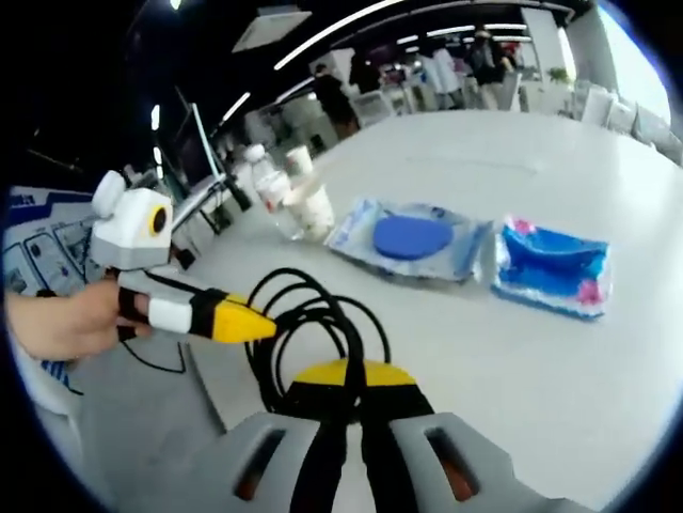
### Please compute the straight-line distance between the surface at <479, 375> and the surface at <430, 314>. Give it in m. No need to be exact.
0.08

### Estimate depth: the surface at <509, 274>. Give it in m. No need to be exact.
0.18

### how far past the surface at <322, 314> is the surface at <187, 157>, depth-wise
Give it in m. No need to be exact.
0.40

